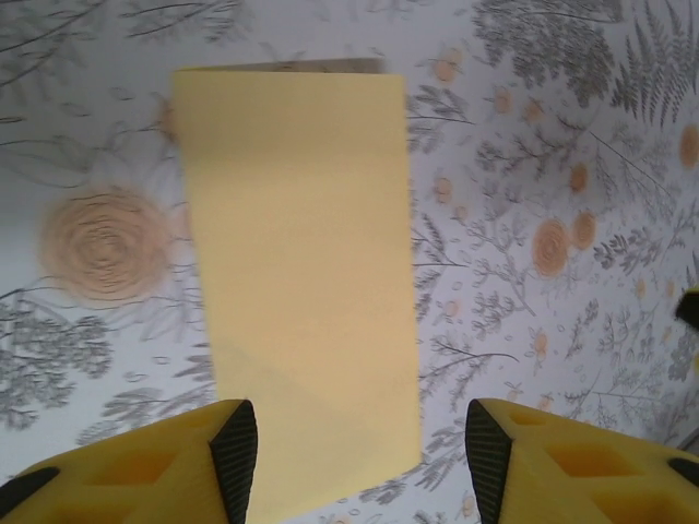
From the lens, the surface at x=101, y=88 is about 14.4 centimetres away.
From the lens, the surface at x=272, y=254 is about 18.4 centimetres away.
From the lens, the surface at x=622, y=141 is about 32.3 centimetres away.
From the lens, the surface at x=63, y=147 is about 14.1 centimetres away.
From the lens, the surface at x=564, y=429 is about 7.3 centimetres away.
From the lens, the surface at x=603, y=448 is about 6.8 centimetres away.
